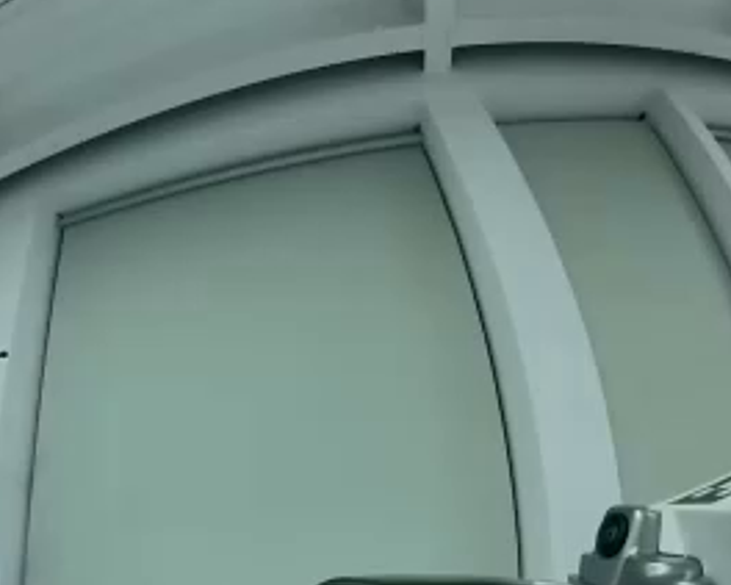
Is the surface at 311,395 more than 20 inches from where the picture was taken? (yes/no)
Yes

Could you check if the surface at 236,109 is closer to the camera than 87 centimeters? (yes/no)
No

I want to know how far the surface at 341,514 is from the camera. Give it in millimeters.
Roughly 1135 millimeters.

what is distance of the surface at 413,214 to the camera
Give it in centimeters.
164.6 centimeters or so.

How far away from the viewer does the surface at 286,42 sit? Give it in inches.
It's 61.5 inches away.

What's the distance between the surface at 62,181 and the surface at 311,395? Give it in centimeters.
It's about 143.1 centimeters.

